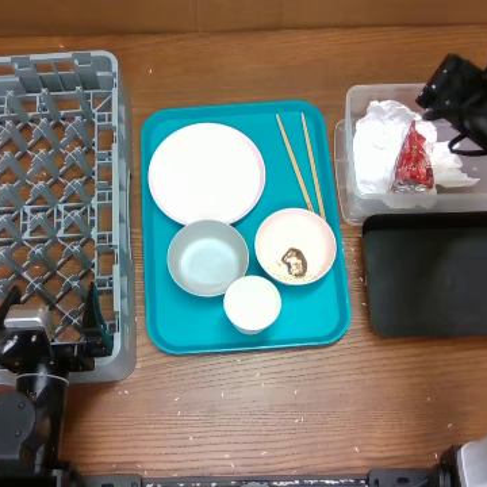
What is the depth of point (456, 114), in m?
0.703
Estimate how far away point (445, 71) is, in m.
0.709
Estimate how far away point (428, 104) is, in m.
0.726
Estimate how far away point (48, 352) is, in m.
0.691
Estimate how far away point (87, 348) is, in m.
0.738
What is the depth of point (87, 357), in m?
0.730
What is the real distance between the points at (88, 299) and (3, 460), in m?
0.213
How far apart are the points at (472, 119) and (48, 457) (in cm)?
58.5
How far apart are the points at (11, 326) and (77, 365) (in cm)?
10.7
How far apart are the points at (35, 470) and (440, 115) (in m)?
0.580
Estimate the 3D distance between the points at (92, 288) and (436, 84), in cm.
47.0
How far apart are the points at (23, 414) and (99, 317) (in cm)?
18.0
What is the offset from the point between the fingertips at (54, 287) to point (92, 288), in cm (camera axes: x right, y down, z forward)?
5.0, 0.0, -1.8
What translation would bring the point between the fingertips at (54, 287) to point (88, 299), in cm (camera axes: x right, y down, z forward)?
4.8, 1.2, -3.2
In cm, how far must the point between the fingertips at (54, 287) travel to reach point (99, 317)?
6.9
